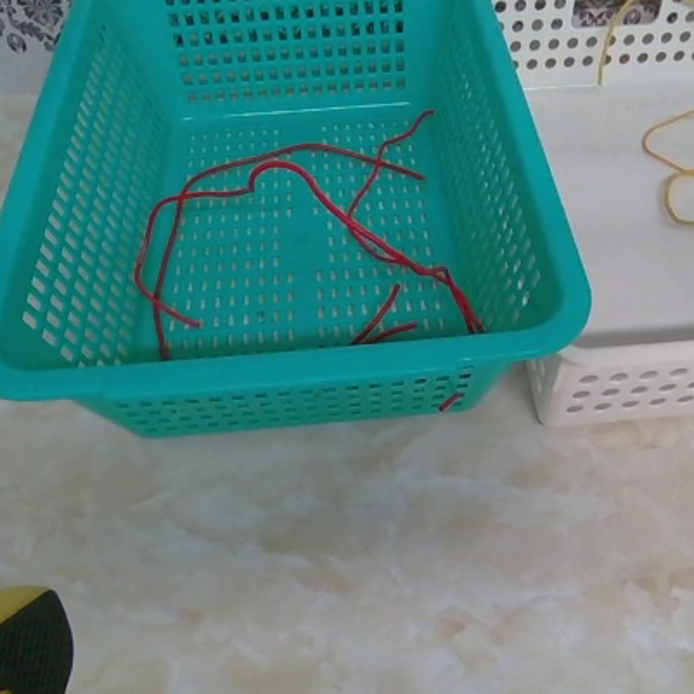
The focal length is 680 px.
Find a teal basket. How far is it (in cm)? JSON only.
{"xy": [198, 64], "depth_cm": 49.4}
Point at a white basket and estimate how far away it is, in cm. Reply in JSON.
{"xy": [651, 350], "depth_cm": 30.0}
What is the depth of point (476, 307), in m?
0.395
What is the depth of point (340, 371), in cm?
26.7
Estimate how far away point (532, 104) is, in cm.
52.2
